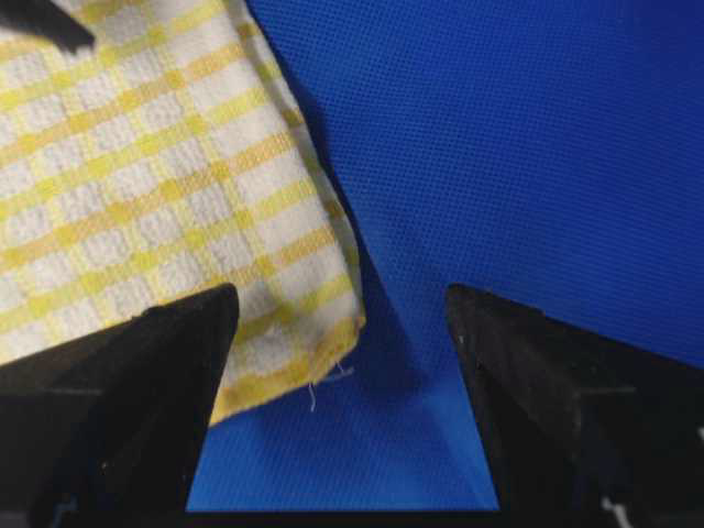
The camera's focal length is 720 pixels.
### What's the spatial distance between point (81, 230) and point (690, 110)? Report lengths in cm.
16.6

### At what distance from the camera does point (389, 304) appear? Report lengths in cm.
18.4

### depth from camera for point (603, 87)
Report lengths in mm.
197

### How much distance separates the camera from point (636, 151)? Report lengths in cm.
19.4

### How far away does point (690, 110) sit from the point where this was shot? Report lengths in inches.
7.7

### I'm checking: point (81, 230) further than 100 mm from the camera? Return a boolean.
true

